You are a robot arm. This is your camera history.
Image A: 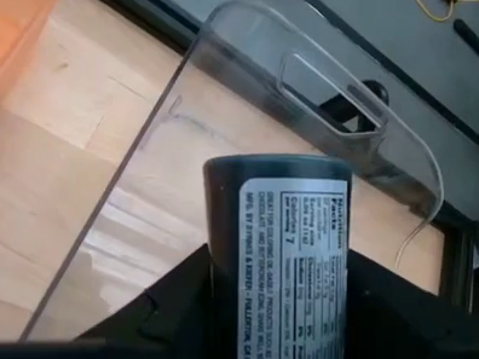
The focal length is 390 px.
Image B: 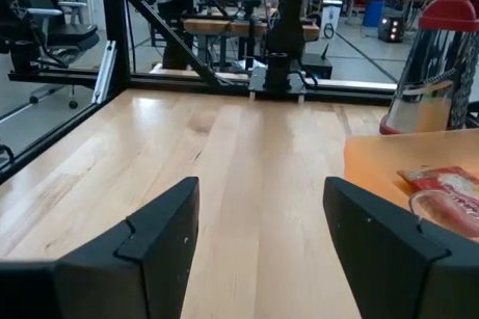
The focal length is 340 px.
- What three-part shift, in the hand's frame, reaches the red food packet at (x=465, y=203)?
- Right: 0.258 m; down: 0.156 m; forward: 0.241 m
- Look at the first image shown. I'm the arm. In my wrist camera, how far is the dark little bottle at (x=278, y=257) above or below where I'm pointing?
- Up: 0.018 m
